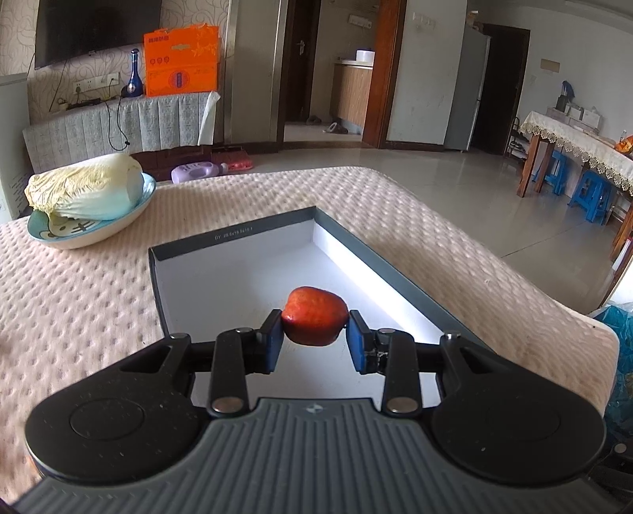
**Checking: how far is the point at x=300, y=12 from my camera right now? Roughly is fine.**
2.5 metres

**Checking: how far is the point at x=495, y=249 from my camera right now? Roughly is fine.**
1.4 metres

**Checking: how far is the point at x=403, y=284 from my camera right now? Roughly is fine.**
0.2 metres

**Checking: how far is the point at x=314, y=53 from my camera right now? Roughly is fine.**
2.9 metres

